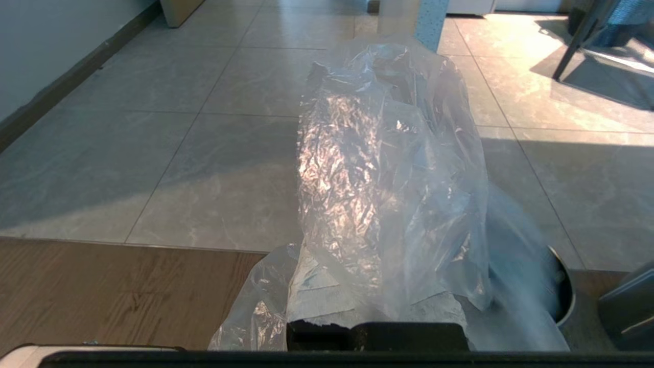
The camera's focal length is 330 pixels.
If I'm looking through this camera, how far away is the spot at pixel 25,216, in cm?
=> About 93.8 centimeters from the camera.
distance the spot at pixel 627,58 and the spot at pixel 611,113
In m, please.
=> Approximately 0.638 meters.
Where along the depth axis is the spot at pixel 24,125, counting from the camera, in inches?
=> It's about 47.3 inches away.
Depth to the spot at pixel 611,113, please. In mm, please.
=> 1345 millimeters from the camera.
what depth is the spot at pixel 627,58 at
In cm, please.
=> Its depth is about 169.4 centimeters.
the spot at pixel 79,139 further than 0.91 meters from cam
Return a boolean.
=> true
